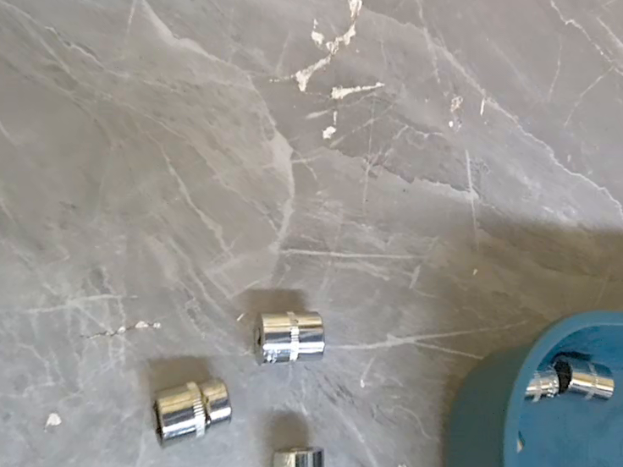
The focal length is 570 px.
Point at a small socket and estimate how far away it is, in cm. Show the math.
Position in the image: (193, 405)
Opposite edges: (156, 418), (229, 401)
Span in the image = √((229 − 156)² + (418 − 401)²) = 75 px
Physical span ≈ 2.5 cm
Depth = focal length × physical span / span in the image = 570 × 2.5 / 75 = 19.0 cm
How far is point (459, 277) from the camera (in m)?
0.27
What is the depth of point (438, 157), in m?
0.28
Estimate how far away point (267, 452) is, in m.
0.23
